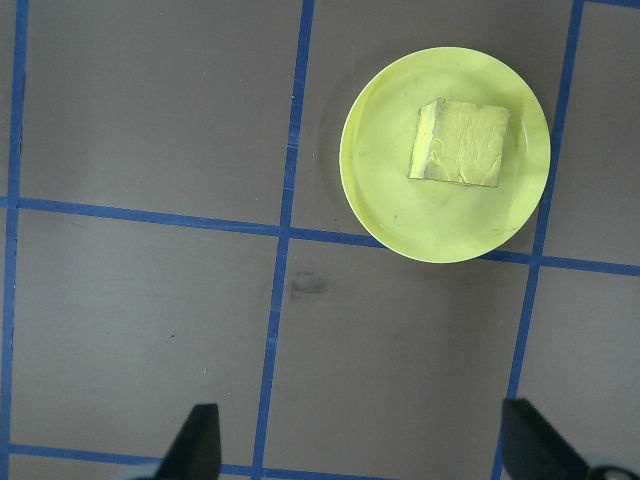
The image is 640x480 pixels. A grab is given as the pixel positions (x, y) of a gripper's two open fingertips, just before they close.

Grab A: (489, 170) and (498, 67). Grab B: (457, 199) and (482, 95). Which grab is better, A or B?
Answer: B

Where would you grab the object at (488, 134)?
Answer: [[449, 192], [462, 99]]

